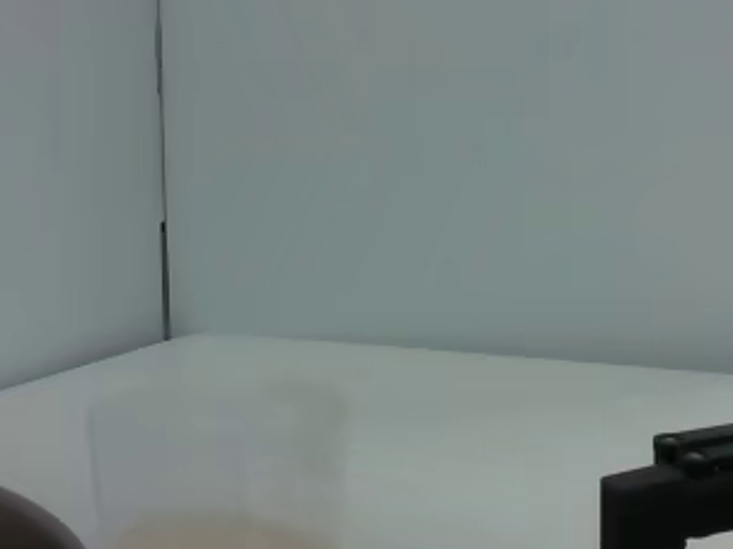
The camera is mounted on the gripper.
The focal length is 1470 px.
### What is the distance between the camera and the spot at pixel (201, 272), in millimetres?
927 millimetres

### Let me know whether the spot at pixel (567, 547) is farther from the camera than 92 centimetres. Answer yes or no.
no

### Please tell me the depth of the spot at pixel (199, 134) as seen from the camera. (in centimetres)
91.3 centimetres

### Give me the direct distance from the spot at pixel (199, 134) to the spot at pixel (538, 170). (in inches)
8.5 inches

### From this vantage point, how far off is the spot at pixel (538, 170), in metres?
0.832 metres

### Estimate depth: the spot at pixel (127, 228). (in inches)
35.2 inches

